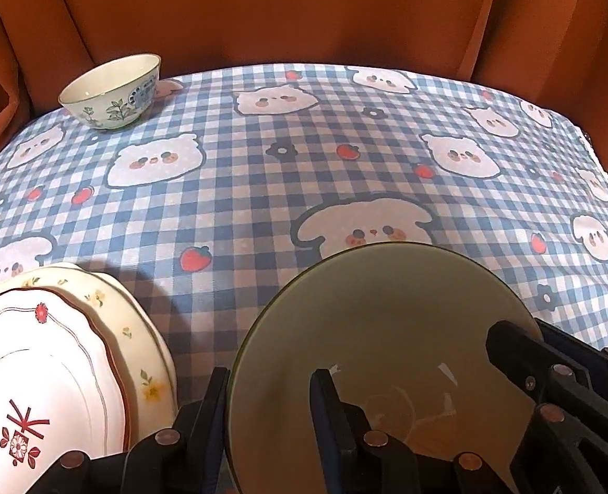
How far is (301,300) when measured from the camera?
0.119 metres

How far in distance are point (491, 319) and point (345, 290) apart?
65 mm

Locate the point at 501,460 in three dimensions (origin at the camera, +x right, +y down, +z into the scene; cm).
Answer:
(8.3, 7.9, 8.9)

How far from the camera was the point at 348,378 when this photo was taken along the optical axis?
134mm

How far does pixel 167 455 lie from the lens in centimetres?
5.8

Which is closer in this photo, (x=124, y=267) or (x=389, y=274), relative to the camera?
(x=389, y=274)

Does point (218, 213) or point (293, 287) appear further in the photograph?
point (218, 213)

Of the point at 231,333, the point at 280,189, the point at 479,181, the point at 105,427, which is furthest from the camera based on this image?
the point at 479,181

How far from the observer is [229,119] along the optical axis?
0.331 metres

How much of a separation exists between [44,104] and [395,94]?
1.745 ft

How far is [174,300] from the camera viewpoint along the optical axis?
199 mm

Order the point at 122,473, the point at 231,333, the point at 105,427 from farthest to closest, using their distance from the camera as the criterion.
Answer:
the point at 231,333
the point at 105,427
the point at 122,473

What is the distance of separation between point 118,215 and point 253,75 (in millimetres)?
286

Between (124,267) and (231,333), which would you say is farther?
(124,267)

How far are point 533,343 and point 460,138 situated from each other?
340 millimetres

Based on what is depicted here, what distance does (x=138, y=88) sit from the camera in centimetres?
27.0

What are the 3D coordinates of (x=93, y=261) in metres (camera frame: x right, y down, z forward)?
(-0.162, 0.006, 0.212)

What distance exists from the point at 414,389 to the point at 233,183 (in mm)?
213

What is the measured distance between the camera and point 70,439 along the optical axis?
0.114 meters

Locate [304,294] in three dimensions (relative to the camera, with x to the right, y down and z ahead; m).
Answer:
(0.000, 0.018, 0.119)

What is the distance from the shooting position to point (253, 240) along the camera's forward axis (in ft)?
0.765

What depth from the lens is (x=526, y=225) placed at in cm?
27.8

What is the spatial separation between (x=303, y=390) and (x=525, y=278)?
0.767 feet
